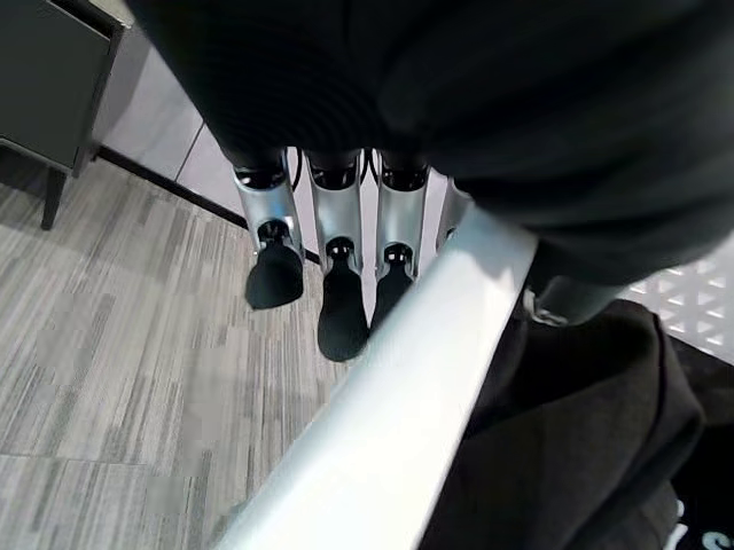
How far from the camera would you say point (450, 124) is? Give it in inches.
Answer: Point (450, 124) sits about 2.3in away.
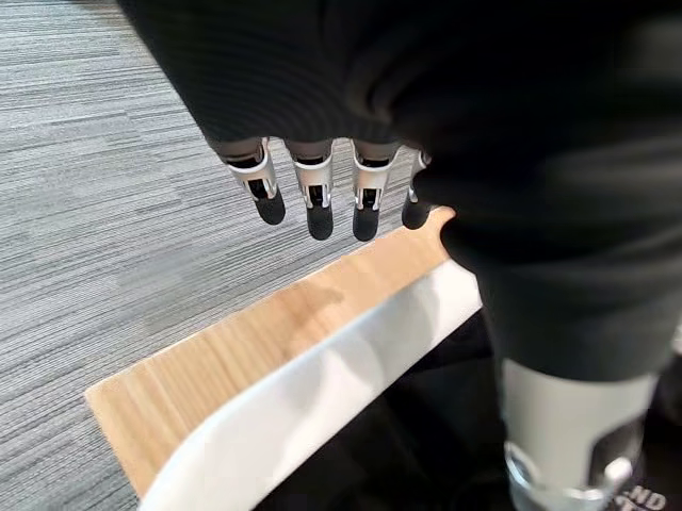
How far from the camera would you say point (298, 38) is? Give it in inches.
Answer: Point (298, 38) sits about 2.1in away.
